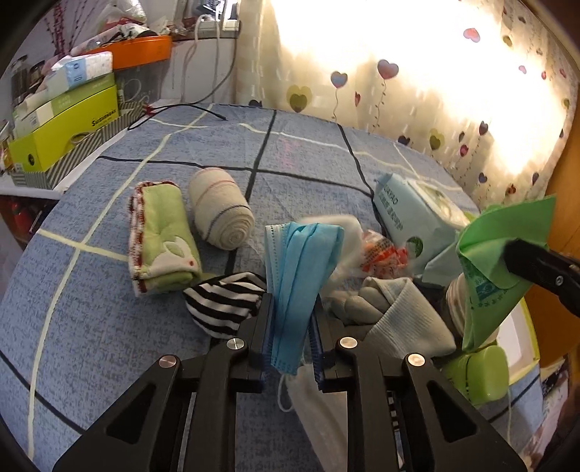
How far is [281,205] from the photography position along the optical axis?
24.6cm

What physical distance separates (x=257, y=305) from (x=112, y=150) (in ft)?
1.169

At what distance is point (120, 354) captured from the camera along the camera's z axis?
4.36 inches

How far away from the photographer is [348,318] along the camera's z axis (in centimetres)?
14.3

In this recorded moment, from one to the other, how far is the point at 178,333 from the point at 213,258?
71mm

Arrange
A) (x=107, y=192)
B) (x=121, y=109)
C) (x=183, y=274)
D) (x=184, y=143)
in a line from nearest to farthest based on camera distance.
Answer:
1. (x=183, y=274)
2. (x=107, y=192)
3. (x=184, y=143)
4. (x=121, y=109)

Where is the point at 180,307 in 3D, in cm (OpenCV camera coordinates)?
(-8.0, 4.7, 14.7)

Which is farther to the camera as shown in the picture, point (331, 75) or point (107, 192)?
point (331, 75)

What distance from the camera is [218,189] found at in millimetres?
175

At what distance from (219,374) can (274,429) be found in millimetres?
89

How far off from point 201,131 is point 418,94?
58.9cm

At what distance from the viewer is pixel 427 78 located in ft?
1.375

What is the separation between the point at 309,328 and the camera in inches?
3.99

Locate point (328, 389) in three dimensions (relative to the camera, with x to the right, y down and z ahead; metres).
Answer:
(0.014, 0.051, 0.065)

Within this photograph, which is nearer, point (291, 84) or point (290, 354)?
point (290, 354)

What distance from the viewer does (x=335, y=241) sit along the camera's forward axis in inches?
4.32

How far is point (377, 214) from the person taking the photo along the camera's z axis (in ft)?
0.882

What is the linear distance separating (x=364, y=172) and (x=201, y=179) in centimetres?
27.0

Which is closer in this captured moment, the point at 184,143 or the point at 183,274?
the point at 183,274

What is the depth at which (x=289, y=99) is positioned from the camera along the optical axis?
0.488 meters

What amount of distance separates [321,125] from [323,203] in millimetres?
302

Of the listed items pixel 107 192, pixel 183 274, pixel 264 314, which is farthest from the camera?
pixel 107 192

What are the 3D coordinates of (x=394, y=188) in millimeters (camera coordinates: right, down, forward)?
(130, -67, 247)
